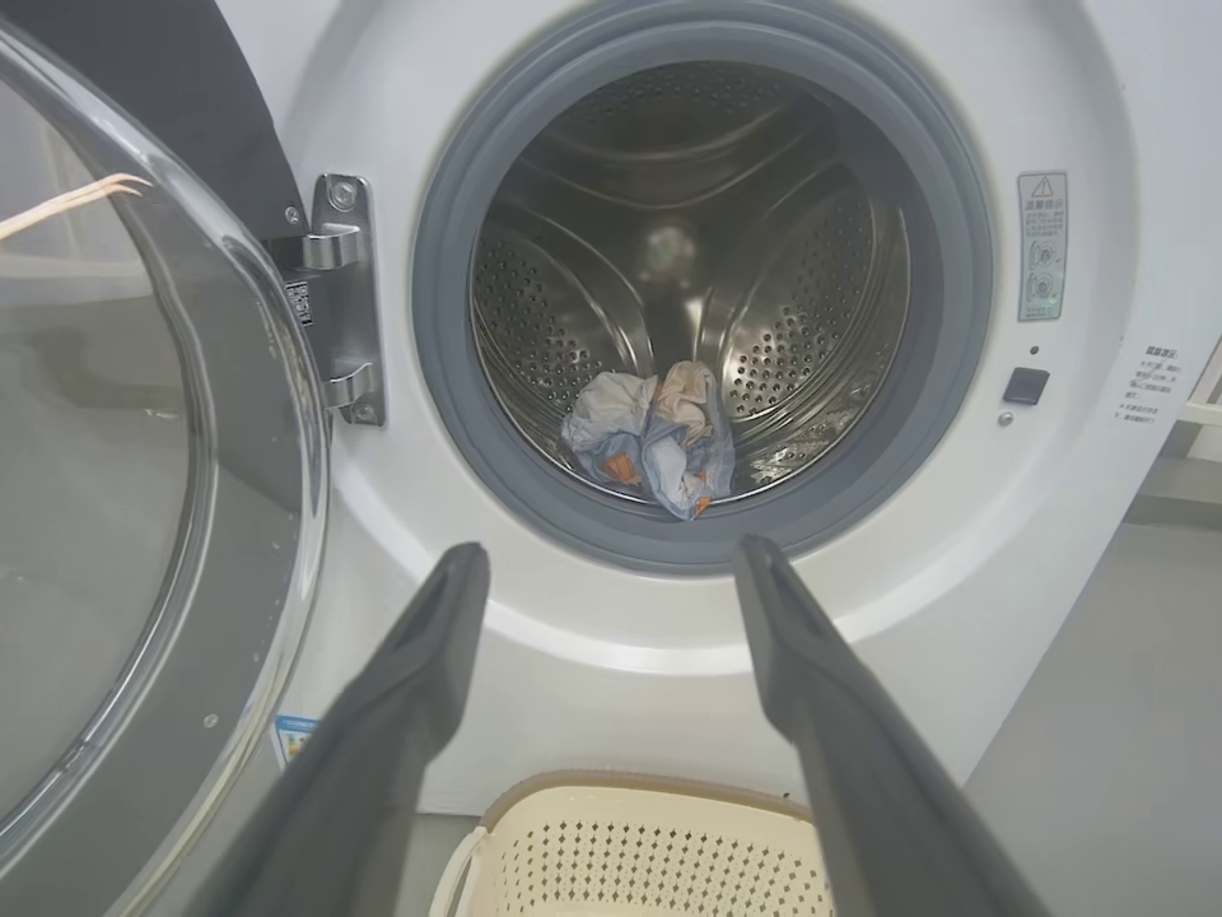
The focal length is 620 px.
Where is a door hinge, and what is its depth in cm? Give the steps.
Pixel: (343, 299)
Edge pixels: (319, 176), (336, 409)
Size in the image = √((336 − 319)² + (409 − 176)²) = 234 px
Real size ≈ 12.0 cm
Depth = focal length × real size / size in the image = 620 × 12.0 / 234 = 31.8 cm
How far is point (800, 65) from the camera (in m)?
0.29
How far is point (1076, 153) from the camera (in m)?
0.31
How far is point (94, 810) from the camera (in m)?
0.21
